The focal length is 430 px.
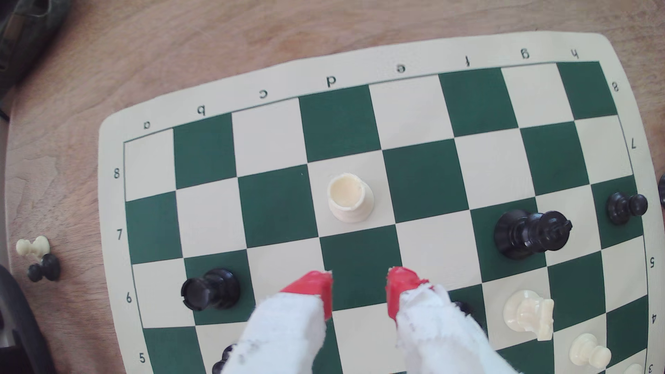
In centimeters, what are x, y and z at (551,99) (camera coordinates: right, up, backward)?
(11.3, 5.4, -20.8)

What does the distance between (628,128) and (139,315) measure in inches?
12.17

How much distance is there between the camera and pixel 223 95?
0.727ft

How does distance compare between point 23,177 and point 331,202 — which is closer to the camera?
point 331,202

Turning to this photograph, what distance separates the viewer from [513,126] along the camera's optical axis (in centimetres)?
20.8

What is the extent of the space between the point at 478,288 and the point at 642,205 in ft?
0.331

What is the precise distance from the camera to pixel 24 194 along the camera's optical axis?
226 millimetres

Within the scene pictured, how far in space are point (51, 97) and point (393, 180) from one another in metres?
0.259

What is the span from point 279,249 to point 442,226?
8.0 centimetres

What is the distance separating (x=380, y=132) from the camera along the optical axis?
21.2 centimetres

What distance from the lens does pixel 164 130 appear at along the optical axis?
0.726 feet

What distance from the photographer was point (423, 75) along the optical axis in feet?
0.707

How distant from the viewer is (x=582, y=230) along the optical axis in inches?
7.76

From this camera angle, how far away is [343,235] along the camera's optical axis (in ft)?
0.675

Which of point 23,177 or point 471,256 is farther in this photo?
point 23,177

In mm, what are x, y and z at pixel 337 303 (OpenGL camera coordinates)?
(-6, -52, -201)

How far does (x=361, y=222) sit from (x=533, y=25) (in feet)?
0.520

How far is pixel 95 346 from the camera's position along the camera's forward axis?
0.207m

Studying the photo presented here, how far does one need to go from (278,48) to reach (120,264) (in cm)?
15.4

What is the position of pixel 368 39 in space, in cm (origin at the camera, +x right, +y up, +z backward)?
(1.0, 8.6, -22.2)
